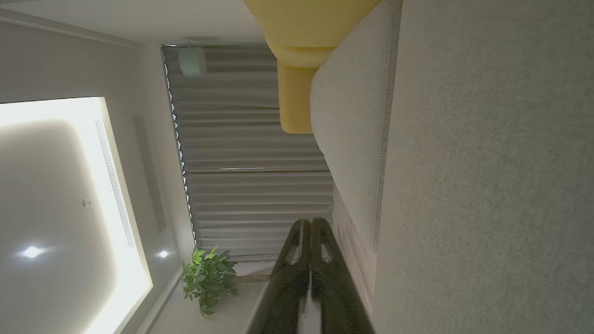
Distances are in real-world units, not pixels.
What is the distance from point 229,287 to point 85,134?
7.421 ft

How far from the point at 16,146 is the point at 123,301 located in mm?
1900

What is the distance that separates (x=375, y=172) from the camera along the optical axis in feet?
1.95

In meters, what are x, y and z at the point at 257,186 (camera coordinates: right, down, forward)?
(-0.544, 0.279, 3.987)

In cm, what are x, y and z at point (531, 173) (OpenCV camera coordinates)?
(12.1, 0.3, 14.1)

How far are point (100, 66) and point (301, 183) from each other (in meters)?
2.52

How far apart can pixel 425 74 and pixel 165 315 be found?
3.91 meters

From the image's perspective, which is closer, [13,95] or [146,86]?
[13,95]

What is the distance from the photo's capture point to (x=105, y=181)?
301.4cm

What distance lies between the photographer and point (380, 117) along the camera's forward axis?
1.857ft

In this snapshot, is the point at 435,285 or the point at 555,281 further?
the point at 435,285

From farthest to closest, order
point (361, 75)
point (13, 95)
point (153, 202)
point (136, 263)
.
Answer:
point (153, 202) > point (136, 263) > point (13, 95) > point (361, 75)

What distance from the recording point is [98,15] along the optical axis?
6.963 feet

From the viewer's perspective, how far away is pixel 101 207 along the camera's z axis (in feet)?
9.77

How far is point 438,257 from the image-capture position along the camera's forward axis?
224 mm

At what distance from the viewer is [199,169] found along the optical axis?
12.912 ft

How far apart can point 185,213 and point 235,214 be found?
0.71m

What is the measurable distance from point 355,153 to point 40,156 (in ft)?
8.99

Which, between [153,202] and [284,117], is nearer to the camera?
[284,117]

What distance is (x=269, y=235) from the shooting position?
13.696ft

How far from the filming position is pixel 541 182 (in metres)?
0.14

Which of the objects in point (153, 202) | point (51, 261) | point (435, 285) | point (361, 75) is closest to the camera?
point (435, 285)

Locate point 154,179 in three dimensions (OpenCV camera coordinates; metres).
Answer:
(-1.871, 0.167, 3.831)
